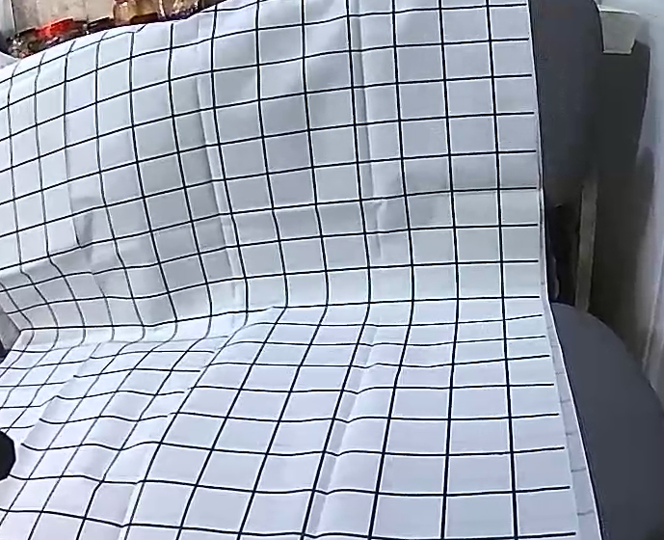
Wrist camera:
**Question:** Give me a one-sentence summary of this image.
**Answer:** A white cloth with a black grid pattern is draped over what looks like a grey padded seat and its backrest, with some red and brown items behind it at the top left.

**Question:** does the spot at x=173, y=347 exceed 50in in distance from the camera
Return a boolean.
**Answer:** false

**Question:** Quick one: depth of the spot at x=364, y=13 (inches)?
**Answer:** The depth is 22.8in.

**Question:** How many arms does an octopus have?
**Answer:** An octopus has eight arms.

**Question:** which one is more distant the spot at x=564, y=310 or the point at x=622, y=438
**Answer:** The spot at x=564, y=310 is deeper.

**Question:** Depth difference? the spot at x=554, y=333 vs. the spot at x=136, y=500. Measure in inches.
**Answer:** 4.1in more distance.

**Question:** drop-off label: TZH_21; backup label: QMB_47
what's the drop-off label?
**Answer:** The drop-off label is TZH_21.

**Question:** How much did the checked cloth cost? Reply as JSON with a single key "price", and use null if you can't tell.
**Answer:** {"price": null}

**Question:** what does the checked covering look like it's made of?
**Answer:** Thin fabric, likely cloth

